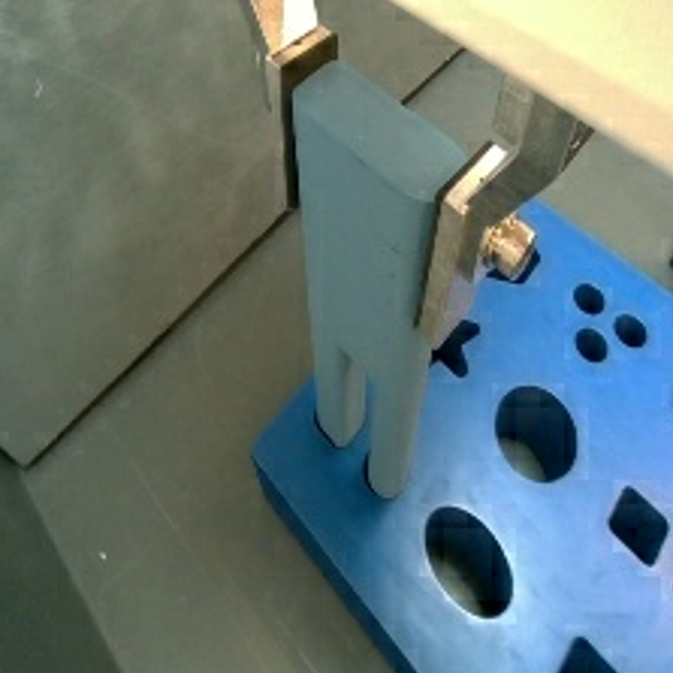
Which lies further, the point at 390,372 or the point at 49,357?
the point at 49,357

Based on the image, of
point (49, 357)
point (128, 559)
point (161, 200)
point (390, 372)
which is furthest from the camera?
point (161, 200)

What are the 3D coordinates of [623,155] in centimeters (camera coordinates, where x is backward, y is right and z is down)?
(-41.6, 25.5, -12.1)

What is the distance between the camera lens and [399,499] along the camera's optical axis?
0.776 feet

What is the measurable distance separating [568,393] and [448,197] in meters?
0.189

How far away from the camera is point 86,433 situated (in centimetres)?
31.3

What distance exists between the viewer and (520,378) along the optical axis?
26.5 centimetres

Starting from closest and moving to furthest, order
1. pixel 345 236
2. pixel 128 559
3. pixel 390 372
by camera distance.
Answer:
1. pixel 345 236
2. pixel 390 372
3. pixel 128 559

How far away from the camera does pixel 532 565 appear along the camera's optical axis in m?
0.221

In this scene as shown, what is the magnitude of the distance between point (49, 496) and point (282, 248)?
0.674 ft

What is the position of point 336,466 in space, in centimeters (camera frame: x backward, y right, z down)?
(-24.6, 0.0, 5.1)

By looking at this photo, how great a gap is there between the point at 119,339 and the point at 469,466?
0.237 metres

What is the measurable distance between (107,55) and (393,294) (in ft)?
0.905

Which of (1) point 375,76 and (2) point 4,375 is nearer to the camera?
(2) point 4,375

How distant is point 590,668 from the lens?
0.214 m

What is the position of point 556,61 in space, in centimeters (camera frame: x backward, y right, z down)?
(-6.8, 3.2, -3.0)

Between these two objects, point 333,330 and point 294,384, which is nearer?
point 333,330

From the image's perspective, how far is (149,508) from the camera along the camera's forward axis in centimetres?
28.9

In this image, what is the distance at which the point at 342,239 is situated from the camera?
0.143 meters

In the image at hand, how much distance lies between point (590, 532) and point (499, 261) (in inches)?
6.36

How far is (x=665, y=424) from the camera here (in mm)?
249

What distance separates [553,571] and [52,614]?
248 millimetres

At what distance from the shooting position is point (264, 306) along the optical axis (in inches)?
13.93
